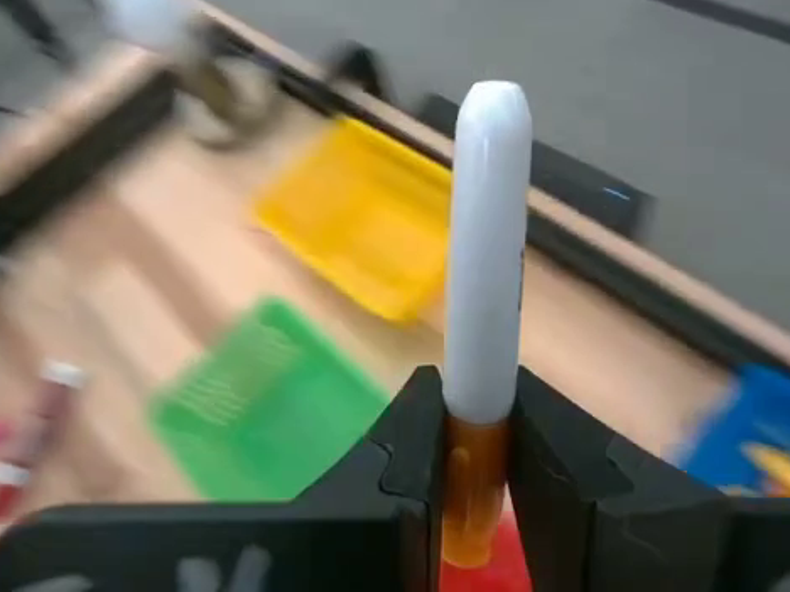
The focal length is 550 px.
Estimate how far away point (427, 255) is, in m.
0.419
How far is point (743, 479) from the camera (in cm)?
30.6
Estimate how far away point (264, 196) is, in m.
0.413
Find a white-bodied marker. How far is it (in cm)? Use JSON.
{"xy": [493, 134], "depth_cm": 7.6}
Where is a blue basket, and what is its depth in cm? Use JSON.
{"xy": [775, 414], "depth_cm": 29.4}
